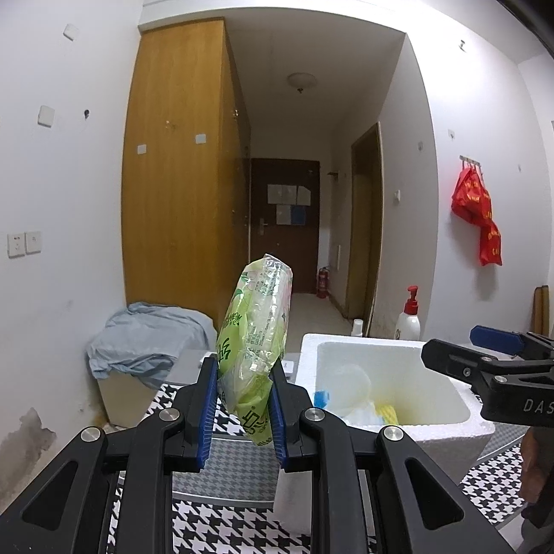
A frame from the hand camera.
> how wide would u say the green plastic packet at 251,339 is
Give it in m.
approximately 0.03 meters
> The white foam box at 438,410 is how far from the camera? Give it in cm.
approximately 21 centimeters
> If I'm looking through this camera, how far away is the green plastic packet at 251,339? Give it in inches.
approximately 4 inches
